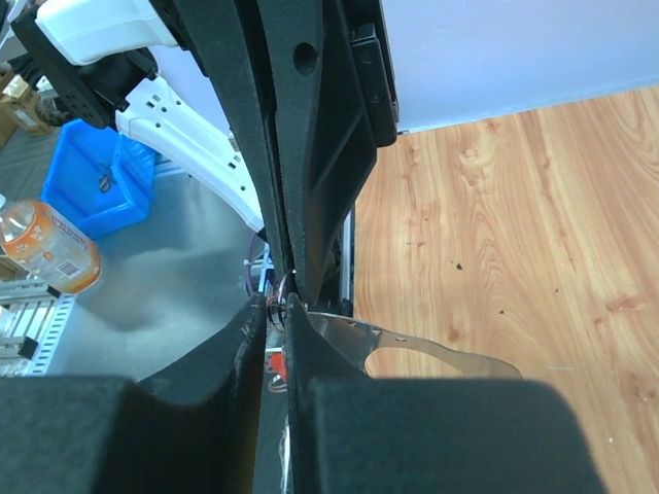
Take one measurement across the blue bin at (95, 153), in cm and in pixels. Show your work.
True size ≈ 18.7 cm
Edge pixels: (50, 167), (151, 199)
Size in the image = √((151 − 50)² + (199 − 167)²) = 106 px
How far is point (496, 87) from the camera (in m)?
0.687
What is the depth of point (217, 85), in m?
0.149
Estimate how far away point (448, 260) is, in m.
0.547
